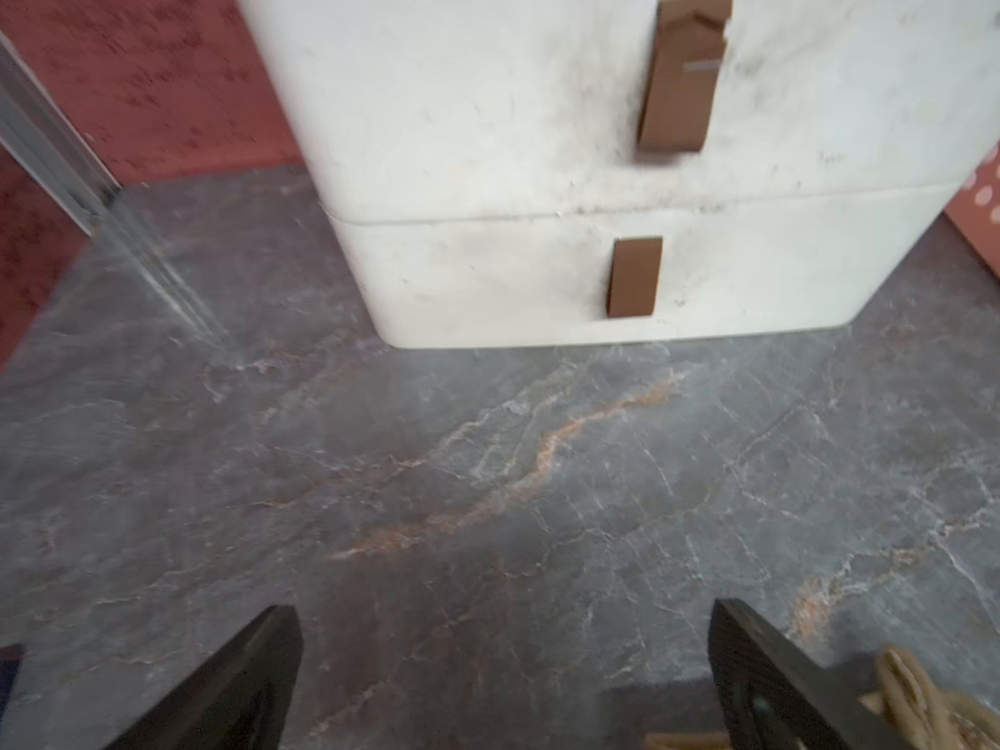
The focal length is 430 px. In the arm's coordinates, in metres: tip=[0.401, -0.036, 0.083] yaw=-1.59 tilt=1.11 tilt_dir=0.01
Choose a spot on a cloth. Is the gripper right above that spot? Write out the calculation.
Cloth: pixel (940, 721)
Spot straight below the gripper: (516, 660)
Gap right in the picture ≈ 0.125 m
Gap up in the picture ≈ -0.017 m
Picture right, in the arm's axes = (cos(yaw), sin(yaw)) = (cos(-1.59), sin(-1.59)) = (-0.019, -1.000)
Picture up, in the arm's axes = (-sin(yaw), cos(yaw)) = (1.000, -0.019)
Move = gap right × picture right + gap up × picture up = 0.125 × (-0.019, -1.000) + (-0.017) × (1.000, -0.019) = (-0.019, -0.125) m
Target = tip + move = (0.401, -0.036) + (-0.019, -0.125) = (0.382, -0.161) m
Length of the move = √((-0.019)² + (-0.125)²) = 0.126 m
Lined up (within 0.02 m)? 0.126 ≥ 0.02, so no
